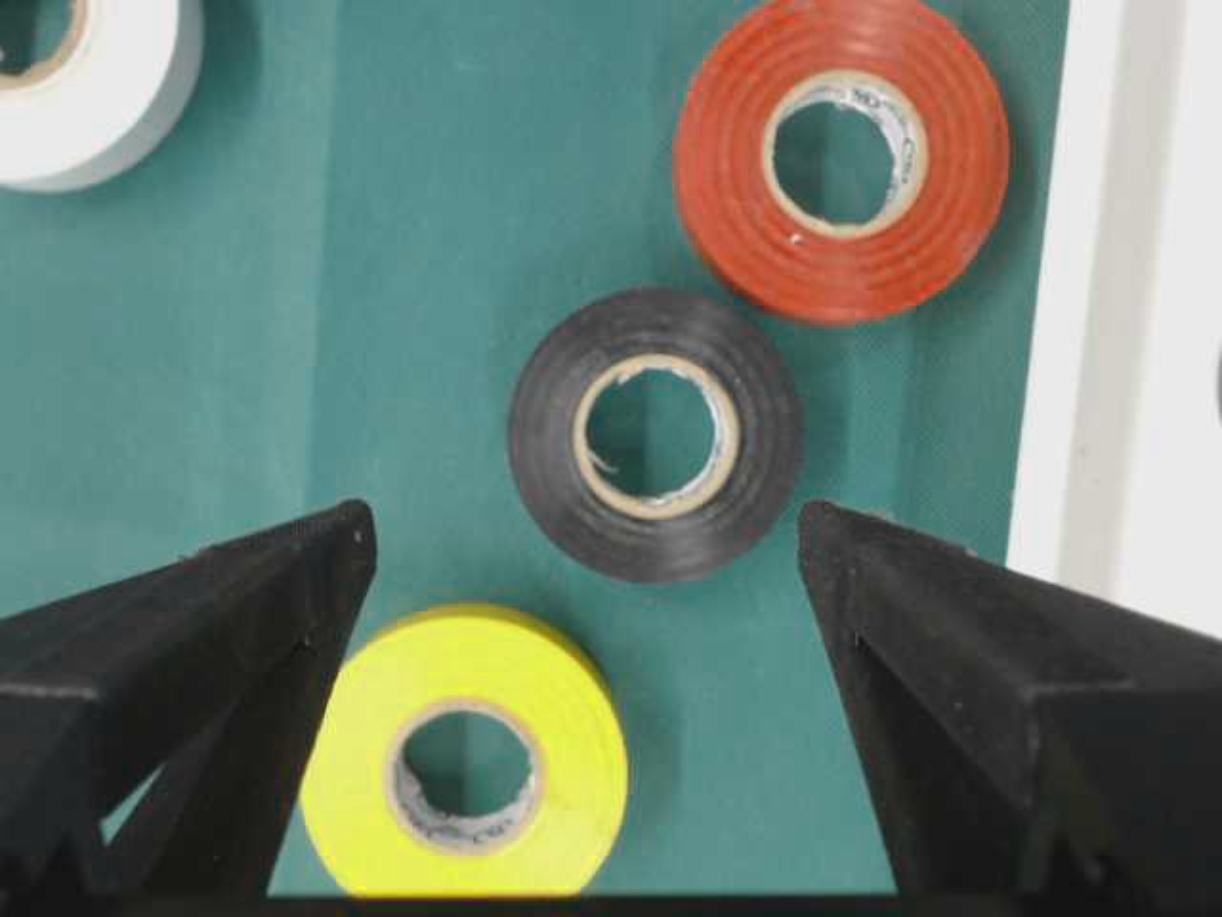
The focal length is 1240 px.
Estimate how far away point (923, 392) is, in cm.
28.9
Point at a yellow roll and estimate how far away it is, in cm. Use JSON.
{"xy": [489, 660], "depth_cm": 27.6}
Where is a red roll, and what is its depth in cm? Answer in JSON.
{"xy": [884, 58], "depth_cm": 26.2}
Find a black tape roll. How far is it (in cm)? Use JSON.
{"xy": [631, 333], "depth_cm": 26.9}
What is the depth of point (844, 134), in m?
0.280
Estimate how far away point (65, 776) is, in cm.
8.2
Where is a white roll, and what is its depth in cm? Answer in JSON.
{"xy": [90, 109], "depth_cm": 26.1}
